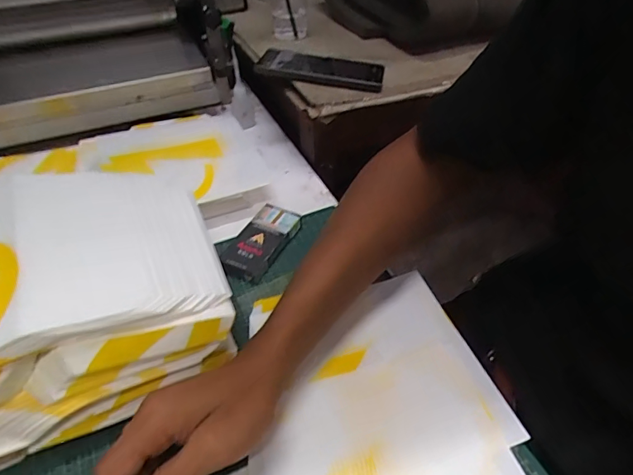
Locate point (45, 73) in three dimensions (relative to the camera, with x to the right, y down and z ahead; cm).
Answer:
(-48.2, -29.2, 77.2)

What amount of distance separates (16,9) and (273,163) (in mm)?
493

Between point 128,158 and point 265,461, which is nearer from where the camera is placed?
point 265,461

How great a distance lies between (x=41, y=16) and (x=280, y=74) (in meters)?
0.444

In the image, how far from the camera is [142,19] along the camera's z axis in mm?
700

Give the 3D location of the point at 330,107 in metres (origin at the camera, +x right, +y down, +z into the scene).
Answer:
(0.017, -0.154, 0.510)

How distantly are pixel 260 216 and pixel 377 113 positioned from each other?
20.0 cm

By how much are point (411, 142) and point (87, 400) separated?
33.2 cm

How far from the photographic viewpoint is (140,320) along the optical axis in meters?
0.294

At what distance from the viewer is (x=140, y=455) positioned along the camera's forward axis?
0.865 feet

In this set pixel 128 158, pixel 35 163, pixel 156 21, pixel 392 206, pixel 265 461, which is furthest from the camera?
pixel 156 21

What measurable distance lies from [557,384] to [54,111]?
0.694 m

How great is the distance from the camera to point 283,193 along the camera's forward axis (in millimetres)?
541

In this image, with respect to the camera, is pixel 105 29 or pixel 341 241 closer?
pixel 341 241

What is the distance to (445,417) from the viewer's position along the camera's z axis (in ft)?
1.084

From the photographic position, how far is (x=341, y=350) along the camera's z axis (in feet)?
1.226

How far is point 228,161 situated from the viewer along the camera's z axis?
0.533 m

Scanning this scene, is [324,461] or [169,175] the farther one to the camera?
[169,175]

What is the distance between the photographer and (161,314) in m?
0.299

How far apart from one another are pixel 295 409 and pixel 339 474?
5.6 cm

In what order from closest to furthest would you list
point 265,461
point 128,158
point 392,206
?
1. point 265,461
2. point 392,206
3. point 128,158

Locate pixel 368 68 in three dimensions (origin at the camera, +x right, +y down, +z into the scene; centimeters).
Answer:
(7.0, -22.7, 57.8)

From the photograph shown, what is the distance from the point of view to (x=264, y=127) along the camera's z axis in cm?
66.5
